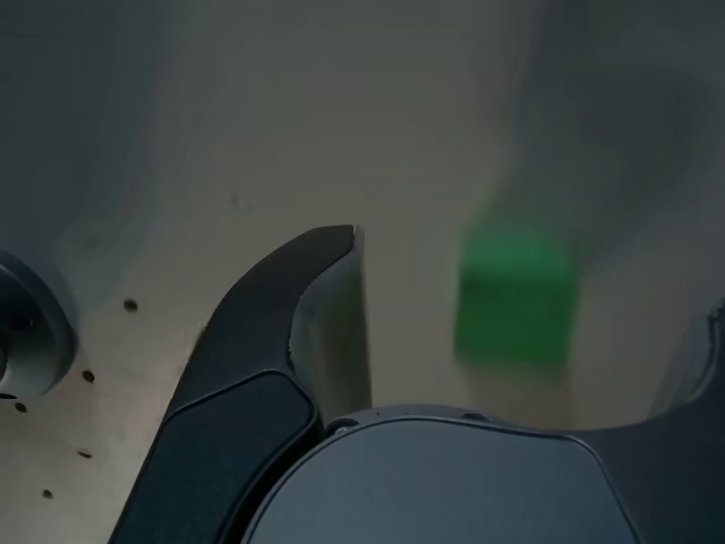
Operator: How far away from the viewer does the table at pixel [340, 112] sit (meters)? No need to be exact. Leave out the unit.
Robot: 0.18
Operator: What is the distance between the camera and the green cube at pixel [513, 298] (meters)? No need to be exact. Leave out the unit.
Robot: 0.20
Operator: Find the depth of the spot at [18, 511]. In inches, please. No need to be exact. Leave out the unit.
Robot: 14
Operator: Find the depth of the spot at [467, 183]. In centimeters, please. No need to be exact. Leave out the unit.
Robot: 18
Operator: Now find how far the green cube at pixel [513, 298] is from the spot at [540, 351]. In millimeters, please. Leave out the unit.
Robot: 31
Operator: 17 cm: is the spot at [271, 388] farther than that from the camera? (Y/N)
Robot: N.
